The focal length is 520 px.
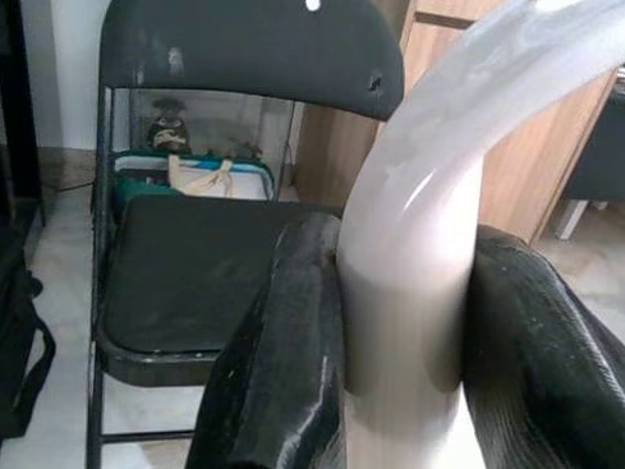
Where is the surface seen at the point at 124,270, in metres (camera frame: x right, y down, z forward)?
(-0.230, 0.044, 0.640)

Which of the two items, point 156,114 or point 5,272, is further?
point 156,114

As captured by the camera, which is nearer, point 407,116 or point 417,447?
point 407,116

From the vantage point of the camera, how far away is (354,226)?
0.07m

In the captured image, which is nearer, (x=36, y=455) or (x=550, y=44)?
(x=550, y=44)

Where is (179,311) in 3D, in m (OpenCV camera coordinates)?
(-0.150, 0.087, 0.590)

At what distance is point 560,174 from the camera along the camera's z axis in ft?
4.27

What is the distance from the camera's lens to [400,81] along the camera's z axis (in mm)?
770

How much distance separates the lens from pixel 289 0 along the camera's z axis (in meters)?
0.72

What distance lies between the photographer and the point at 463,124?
0.199 ft

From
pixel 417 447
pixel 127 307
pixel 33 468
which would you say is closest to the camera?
pixel 417 447

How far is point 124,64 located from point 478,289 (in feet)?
2.25

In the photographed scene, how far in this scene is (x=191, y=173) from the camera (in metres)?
1.20

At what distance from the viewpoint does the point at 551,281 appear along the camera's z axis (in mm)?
69

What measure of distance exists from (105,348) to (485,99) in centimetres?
55.4

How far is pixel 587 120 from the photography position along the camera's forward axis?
122.4 cm

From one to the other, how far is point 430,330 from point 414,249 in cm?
1.4

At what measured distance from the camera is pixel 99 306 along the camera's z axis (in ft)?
1.99

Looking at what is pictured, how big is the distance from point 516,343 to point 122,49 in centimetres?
70.2

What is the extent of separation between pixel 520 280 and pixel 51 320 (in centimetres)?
115.1

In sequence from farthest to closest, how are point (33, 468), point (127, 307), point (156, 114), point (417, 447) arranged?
1. point (156, 114)
2. point (33, 468)
3. point (127, 307)
4. point (417, 447)

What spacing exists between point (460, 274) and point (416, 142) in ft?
0.07

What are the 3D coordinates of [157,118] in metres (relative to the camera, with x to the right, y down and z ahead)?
(-0.422, -0.319, 1.432)
